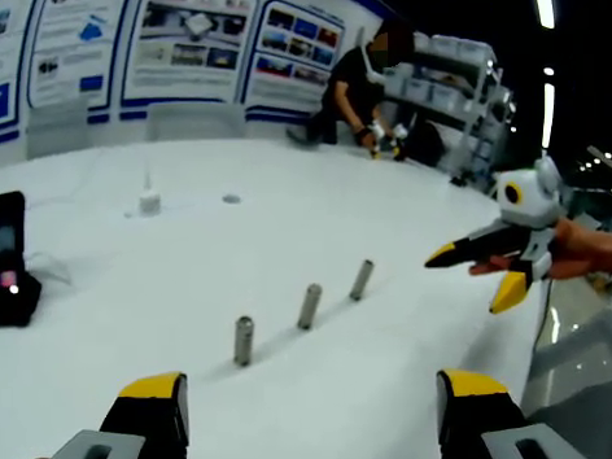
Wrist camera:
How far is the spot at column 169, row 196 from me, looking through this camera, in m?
around 0.495 m
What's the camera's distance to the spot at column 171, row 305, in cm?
around 26.7 cm
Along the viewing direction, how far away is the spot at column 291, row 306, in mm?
around 310 mm
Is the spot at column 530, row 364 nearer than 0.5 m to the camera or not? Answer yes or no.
yes
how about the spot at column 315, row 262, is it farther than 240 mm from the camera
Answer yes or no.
yes
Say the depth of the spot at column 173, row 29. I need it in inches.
around 55.6 in
